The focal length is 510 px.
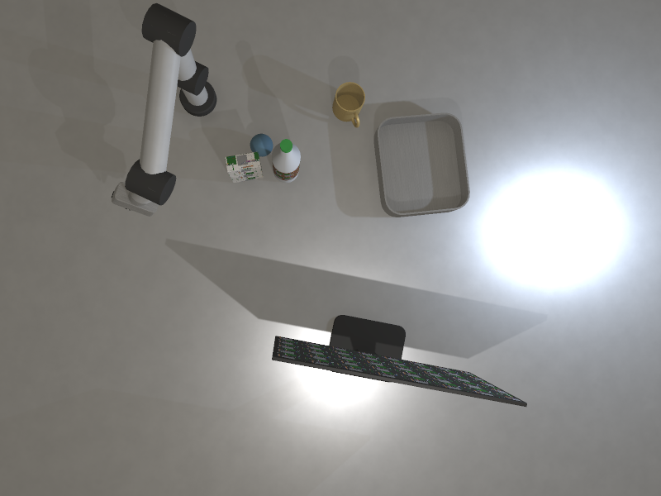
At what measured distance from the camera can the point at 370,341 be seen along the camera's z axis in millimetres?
1506

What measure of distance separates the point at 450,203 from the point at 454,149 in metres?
0.17

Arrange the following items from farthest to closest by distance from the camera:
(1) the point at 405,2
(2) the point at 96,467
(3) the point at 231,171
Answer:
(1) the point at 405,2 > (2) the point at 96,467 > (3) the point at 231,171

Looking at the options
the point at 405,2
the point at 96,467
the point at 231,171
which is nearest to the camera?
the point at 231,171

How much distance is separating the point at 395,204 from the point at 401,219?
0.162 ft

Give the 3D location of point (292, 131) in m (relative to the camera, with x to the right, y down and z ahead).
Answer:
(-0.116, -0.352, 1.526)

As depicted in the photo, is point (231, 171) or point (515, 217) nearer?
point (231, 171)

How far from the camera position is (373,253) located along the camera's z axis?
153.0 centimetres

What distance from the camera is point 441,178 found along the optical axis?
61.31 inches

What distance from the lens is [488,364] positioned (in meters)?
1.54

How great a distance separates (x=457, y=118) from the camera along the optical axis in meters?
1.51

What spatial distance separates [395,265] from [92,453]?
102.0cm

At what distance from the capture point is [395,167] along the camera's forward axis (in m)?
1.55

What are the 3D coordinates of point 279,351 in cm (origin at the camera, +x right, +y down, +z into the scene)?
(-11.0, 22.4, 109.5)

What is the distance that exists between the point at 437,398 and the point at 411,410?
3.39 inches

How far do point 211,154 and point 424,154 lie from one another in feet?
2.11

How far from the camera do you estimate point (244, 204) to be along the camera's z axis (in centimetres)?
150.3

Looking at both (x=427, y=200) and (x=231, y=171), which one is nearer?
(x=231, y=171)

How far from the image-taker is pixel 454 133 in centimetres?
155.9

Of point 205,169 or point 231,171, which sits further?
point 205,169

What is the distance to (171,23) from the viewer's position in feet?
3.48

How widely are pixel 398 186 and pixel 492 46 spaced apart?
54.0cm

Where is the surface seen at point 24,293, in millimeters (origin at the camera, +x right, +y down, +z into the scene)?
(-866, 130, 1435)
